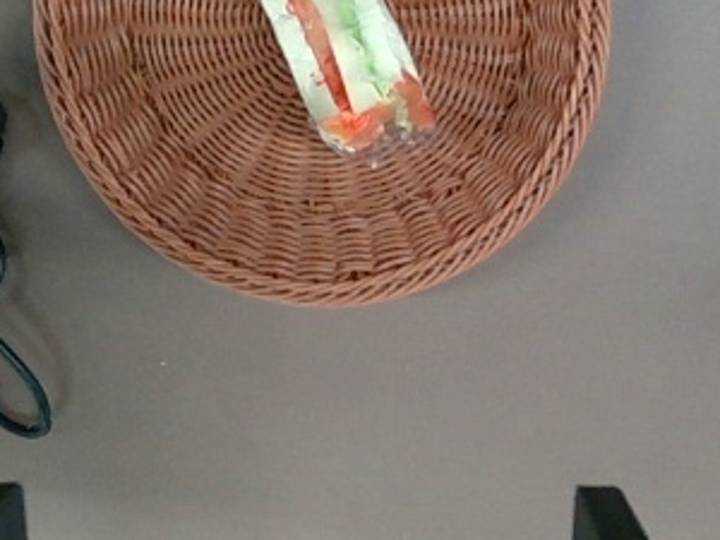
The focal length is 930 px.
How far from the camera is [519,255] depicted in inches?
21.85

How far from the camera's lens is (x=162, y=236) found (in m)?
0.51

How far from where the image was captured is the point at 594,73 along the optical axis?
17.93 inches

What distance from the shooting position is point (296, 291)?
51.1 centimetres

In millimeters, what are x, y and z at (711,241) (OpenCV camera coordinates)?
(207, -17, 543)

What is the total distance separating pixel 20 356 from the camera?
60.5cm

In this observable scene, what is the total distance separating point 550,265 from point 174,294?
0.23m

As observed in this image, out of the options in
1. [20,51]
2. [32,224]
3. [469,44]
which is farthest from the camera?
[32,224]

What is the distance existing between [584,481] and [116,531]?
12.38 inches

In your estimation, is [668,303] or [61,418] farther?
[61,418]

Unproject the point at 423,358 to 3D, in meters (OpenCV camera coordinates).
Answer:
(0.040, 0.054, 0.584)

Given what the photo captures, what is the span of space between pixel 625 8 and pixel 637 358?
0.21 m

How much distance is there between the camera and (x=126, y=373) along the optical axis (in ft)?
1.98

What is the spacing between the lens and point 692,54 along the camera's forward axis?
1.658 ft

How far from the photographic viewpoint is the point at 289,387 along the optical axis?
1.963 feet

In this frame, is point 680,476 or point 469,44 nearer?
point 469,44

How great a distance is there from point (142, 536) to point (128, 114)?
0.30 m

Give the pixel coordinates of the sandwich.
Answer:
(330,15)

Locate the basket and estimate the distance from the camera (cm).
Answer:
[118,145], 51.0 cm
